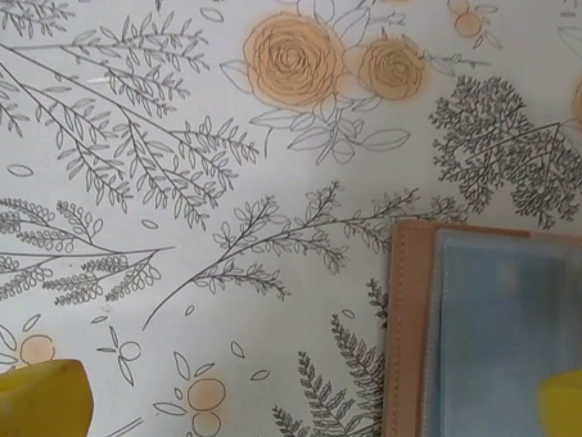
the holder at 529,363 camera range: 20 centimeters.
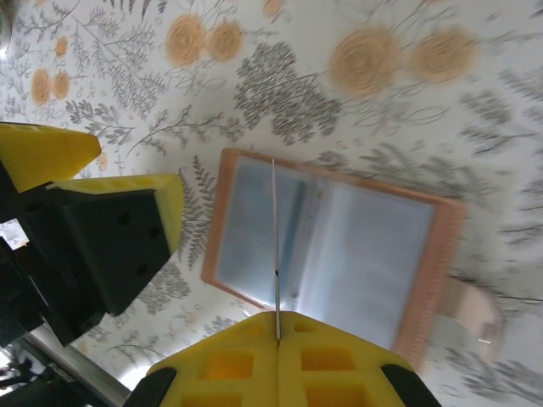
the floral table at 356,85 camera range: 20 centimeters.
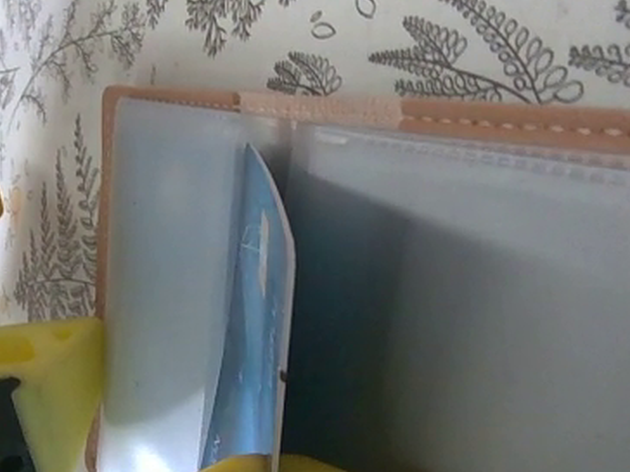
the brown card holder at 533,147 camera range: 8 centimeters.
